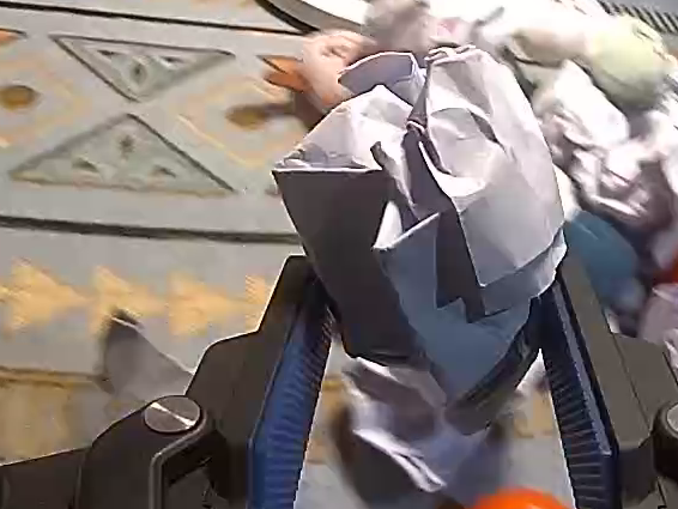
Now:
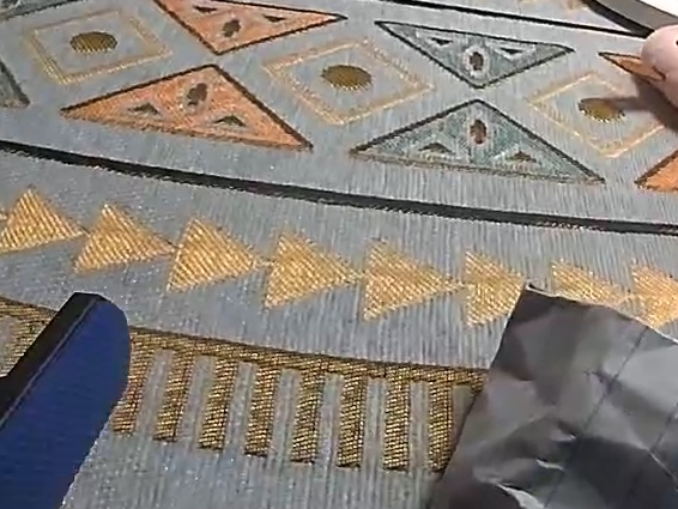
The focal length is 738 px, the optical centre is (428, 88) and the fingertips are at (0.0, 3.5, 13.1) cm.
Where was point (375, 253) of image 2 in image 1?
[22, 271]
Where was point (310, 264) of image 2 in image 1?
out of view
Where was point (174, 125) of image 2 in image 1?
out of view
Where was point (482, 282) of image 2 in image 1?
[109, 295]
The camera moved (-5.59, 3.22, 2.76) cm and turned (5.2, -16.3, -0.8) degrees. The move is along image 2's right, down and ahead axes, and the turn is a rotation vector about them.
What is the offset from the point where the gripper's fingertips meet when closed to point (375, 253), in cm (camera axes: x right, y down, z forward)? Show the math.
Same point in image 1: (22, 271)
Lens distortion: too large to triangulate
Depth ≈ 20.4 cm
Right of the camera = (x − centre x) × depth / focal length = (375 − 428) × 20.4 / 738 = -1.5 cm
Down from the camera = (y − centre y) × depth / focal length = (253 − 88) × 20.4 / 738 = 4.6 cm
From the fingertips = (right, down, depth) − fingertips = (-1.5, 4.6, 20.4) − (0.0, 3.5, 13.1) = (-1.5, 1.1, 7.3) cm
Would the fingertips close on that exact spot? no
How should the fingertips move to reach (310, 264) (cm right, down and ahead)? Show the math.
Same point in image 1: out of view, so can't triangulate
Depth ≈ 19.7 cm
Right of the camera = (x − centre x) × depth / focal length = (310 − 428) × 19.7 / 738 = -3.1 cm
Down from the camera = (y − centre y) × depth / focal length = (264 − 88) × 19.7 / 738 = 4.7 cm
From the fingertips = (right, down, depth) − fingertips = (-3.1, 4.7, 19.7) − (0.0, 3.5, 13.1) = (-3.1, 1.2, 6.6) cm
Would the fingertips close on that exact spot? no
